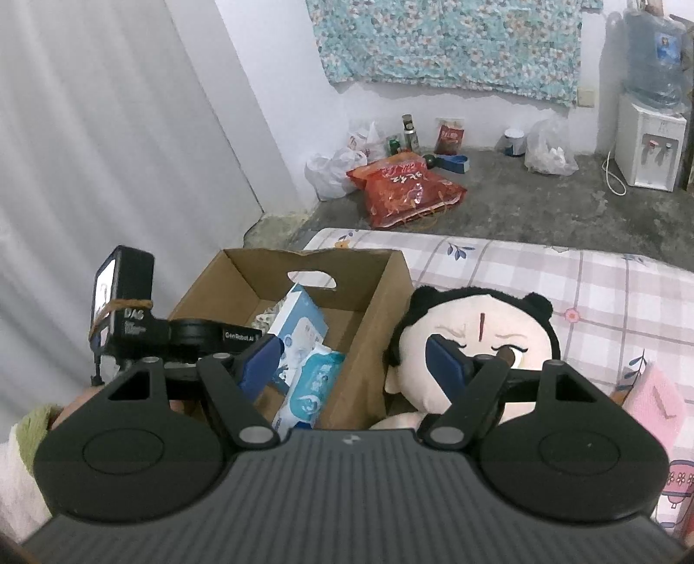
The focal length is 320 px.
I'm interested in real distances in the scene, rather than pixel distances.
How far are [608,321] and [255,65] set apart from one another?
135.8 centimetres

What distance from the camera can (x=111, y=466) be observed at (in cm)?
3.8

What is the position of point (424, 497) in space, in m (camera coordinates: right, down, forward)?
(0.011, 0.036, 0.040)

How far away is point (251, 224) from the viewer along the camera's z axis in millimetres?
1577

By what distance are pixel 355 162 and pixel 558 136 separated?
3.175ft

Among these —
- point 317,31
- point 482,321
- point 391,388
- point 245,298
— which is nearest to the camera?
point 482,321

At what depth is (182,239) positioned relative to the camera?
1.235 meters

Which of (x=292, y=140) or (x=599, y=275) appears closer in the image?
(x=599, y=275)

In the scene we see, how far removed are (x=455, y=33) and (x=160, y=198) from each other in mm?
1435

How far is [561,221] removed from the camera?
1002 mm

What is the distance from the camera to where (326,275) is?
426mm

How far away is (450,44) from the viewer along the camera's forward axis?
1.159m

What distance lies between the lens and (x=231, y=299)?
48.2cm

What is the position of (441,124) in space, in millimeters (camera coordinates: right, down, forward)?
(444, -714, 1488)

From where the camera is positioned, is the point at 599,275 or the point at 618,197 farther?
the point at 618,197

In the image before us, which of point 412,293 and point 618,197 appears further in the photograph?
point 618,197

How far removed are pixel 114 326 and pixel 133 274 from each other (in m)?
0.046

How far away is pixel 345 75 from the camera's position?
145.7 centimetres

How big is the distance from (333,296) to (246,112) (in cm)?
108.5

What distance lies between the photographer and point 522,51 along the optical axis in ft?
3.411

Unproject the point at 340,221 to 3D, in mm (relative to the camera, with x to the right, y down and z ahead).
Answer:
(-52, -191, 1370)

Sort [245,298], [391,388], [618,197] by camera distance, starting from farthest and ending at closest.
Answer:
[618,197], [245,298], [391,388]

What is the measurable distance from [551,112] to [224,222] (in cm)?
162.2
